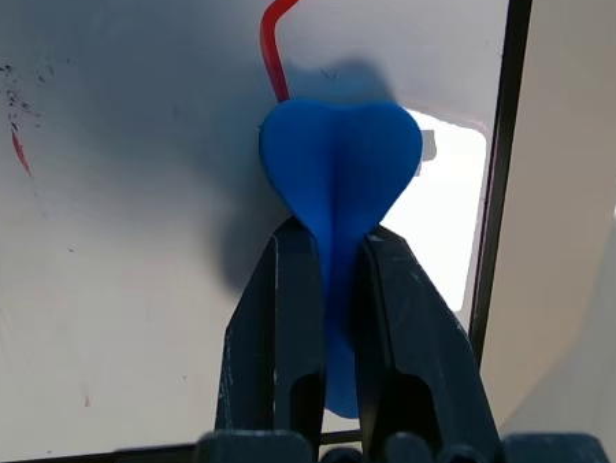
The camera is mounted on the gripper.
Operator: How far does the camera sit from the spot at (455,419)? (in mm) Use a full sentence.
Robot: In camera coordinates, the spot at (455,419) has a depth of 76 millimetres.
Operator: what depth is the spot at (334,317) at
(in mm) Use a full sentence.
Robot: Seen from the camera, the spot at (334,317) lies at a depth of 116 millimetres.
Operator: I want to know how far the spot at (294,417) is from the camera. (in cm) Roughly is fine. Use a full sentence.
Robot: The distance from the camera to the spot at (294,417) is 8 centimetres.
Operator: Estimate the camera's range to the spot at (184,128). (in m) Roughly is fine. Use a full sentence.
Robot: The camera is separated from the spot at (184,128) by 0.12 metres.
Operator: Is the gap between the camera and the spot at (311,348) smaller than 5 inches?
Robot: Yes
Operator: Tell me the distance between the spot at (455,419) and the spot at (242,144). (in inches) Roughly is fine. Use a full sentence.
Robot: The straight-line distance between the spot at (455,419) and the spot at (242,144) is 3 inches.
